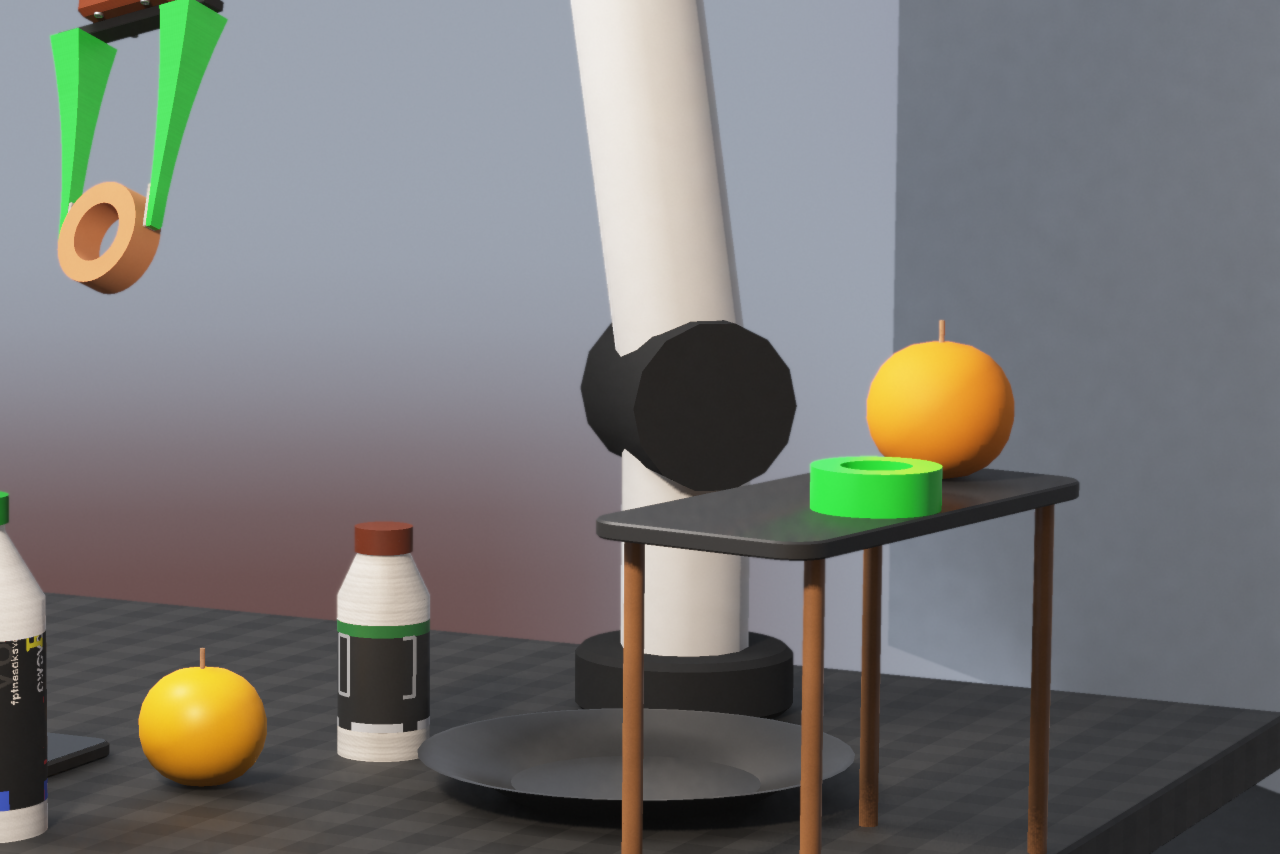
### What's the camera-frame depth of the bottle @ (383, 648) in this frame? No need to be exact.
7 ft

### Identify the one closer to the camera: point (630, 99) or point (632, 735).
Point (632, 735)

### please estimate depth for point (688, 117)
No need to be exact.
7 ft

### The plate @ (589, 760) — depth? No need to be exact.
7 ft

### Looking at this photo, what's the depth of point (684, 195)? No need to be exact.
7 ft

